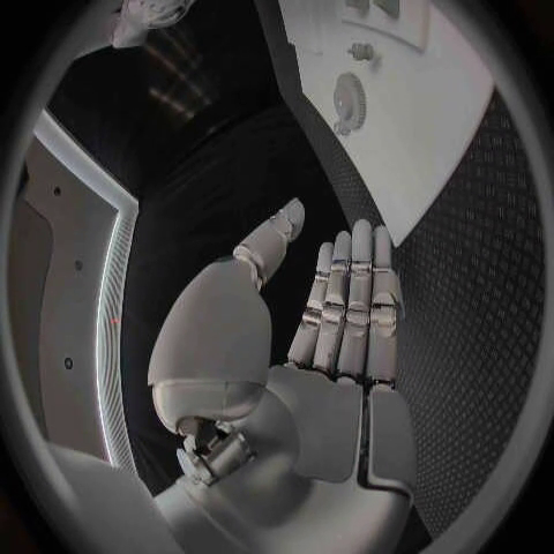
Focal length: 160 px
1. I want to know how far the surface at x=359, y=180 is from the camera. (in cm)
20.6
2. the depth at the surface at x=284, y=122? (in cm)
71.4
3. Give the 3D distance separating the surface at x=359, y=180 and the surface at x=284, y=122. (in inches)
30.4
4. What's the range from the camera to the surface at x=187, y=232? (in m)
0.770
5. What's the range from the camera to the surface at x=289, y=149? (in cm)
69.1
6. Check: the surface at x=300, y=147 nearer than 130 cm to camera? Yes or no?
yes
